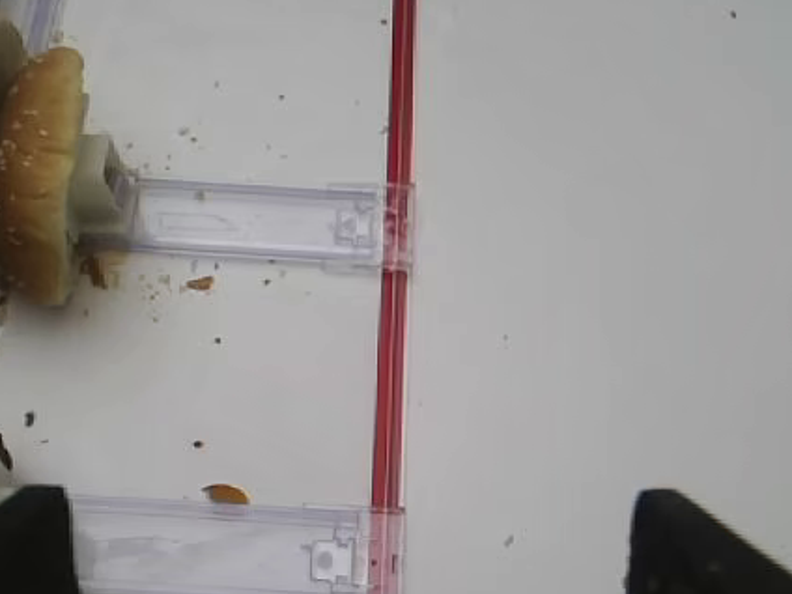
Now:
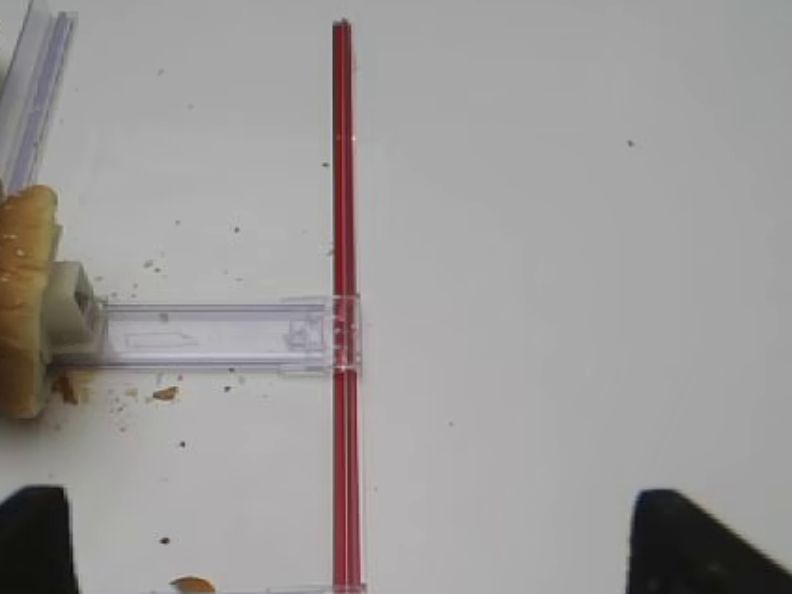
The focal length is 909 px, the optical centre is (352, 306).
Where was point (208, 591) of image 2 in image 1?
[241, 501]
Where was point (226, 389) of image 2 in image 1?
[266, 282]
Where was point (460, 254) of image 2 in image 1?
[529, 141]
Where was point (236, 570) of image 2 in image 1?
[270, 480]
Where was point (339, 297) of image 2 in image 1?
[392, 186]
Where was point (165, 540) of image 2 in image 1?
[198, 443]
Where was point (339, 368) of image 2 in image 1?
[387, 268]
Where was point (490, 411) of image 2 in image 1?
[548, 325]
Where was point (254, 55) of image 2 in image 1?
out of view
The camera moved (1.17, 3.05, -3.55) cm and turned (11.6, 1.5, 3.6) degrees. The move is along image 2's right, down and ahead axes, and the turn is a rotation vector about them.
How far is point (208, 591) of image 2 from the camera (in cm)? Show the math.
Same point in image 1: (241, 501)
Lens distortion: small
Corrected for the turn = (241, 501) rotated by (-11.6, -1.5, -3.6) degrees = (228, 714)
Disparity in y = 714 - 591 = 123 px
Pixels from centre = 714 - 306 = 408 px
Depth = (focal length * move down - pixels from centre * move ahead) / disparity = (909 * 3.05 - 408 * (-3.55)) / 123 = (2772.45 - (-1448.4)) / 123 = 4220.85 / 123 = 34.3 cm
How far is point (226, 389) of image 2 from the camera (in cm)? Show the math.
Same point in image 1: (266, 282)
Lens distortion: small
Corrected for the turn = (266, 282) rotated by (-11.6, -1.5, -3.6) degrees = (245, 474)
Disparity in y = 474 - 389 = 85 px
Pixels from centre = 474 - 306 = 168 px
Depth = (focal length * move down - pixels from centre * move ahead) / disparity = (909 * 3.05 - 168 * (-3.55)) / 85 = (2772.45 - (-596.4)) / 85 = 3368.85 / 85 = 39.6 cm
